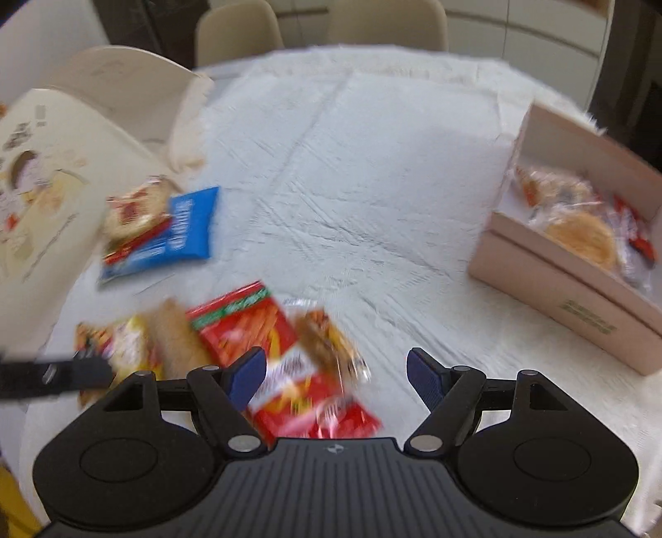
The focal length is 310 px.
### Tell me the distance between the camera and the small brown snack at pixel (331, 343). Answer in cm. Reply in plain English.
Maybe 19.9 centimetres.

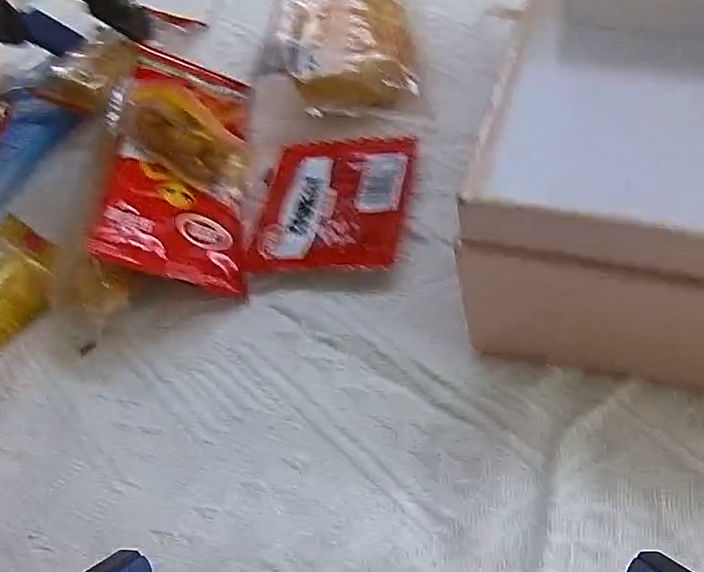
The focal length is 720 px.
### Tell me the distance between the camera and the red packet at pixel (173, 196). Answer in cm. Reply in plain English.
Maybe 26.7 centimetres.

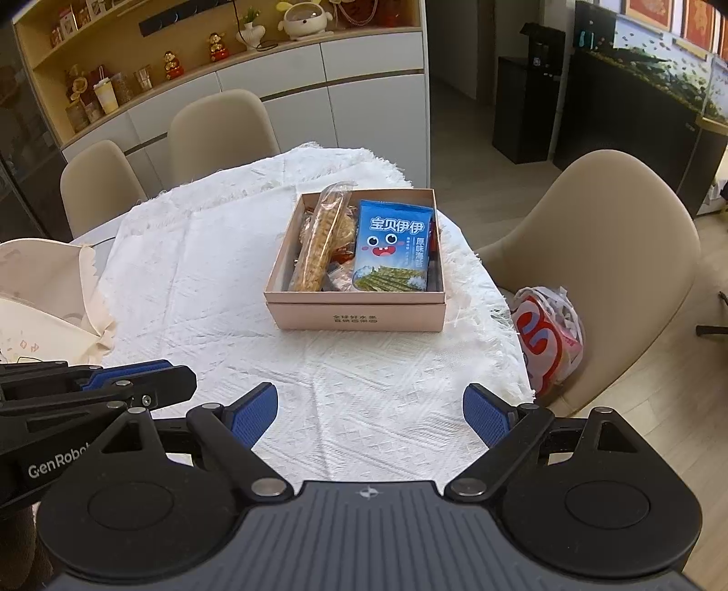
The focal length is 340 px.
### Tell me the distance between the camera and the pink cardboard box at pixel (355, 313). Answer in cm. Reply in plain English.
Maybe 37.9 centimetres.

